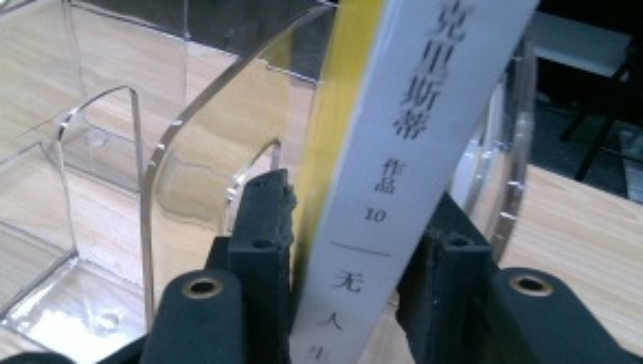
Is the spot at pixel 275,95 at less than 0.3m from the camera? yes
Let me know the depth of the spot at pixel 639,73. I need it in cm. 128.8cm
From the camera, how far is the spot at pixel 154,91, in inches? 9.7in
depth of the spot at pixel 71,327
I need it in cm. 20.5cm
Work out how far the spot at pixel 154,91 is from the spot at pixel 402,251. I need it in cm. 20.8cm
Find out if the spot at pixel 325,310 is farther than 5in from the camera no
